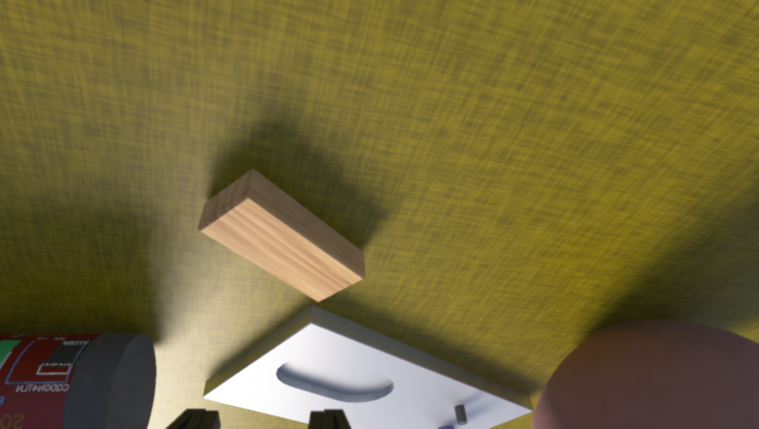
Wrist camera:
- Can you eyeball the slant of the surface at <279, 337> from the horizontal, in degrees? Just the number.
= 89
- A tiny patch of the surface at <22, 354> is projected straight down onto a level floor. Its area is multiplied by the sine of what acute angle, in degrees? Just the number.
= 16
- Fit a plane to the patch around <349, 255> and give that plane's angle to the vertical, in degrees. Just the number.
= 0
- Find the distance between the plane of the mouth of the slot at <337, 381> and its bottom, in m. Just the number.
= 0.005
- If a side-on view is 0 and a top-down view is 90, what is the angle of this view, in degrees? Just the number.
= 44
